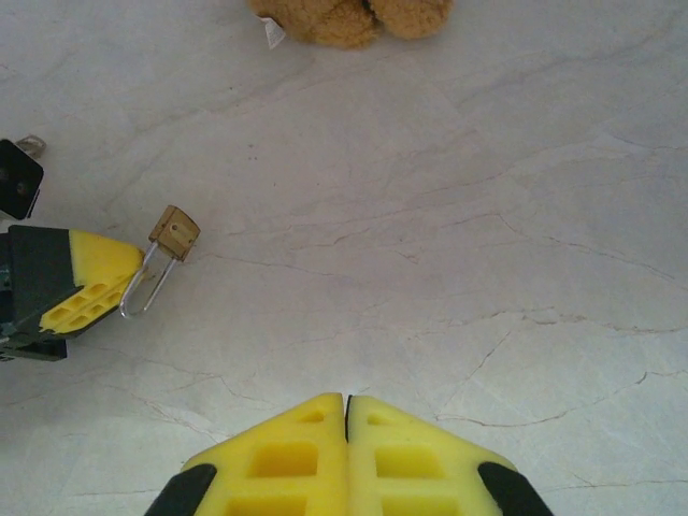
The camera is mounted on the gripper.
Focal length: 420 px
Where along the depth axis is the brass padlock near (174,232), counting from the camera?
About 27.0 cm.
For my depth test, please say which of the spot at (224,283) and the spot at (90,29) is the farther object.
The spot at (90,29).
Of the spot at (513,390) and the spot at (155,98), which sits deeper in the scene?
The spot at (155,98).
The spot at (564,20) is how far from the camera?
About 31.3 cm.
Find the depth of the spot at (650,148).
About 28.2 cm.
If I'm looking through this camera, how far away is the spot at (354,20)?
About 31.1 cm.
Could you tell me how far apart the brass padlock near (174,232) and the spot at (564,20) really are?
About 32.1 cm.
